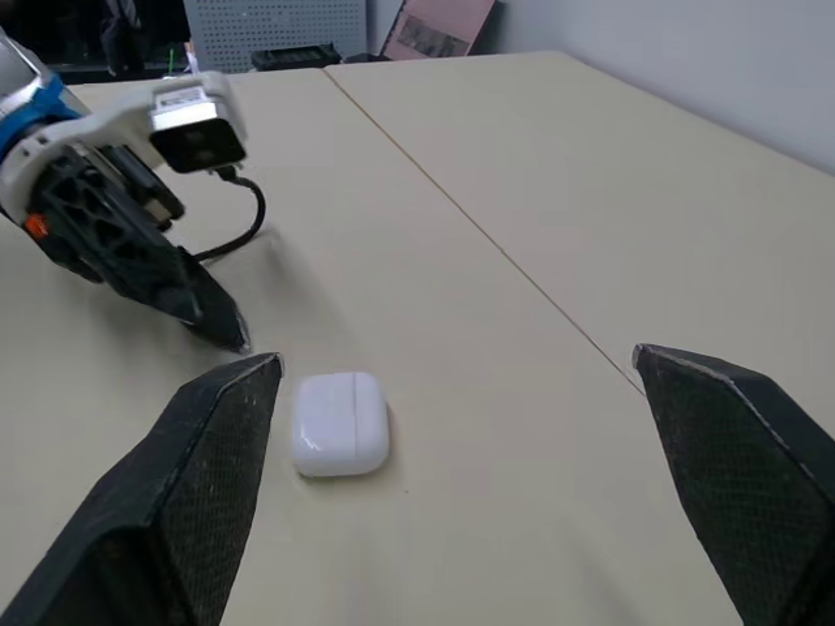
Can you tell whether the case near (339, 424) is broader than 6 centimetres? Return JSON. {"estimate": false}
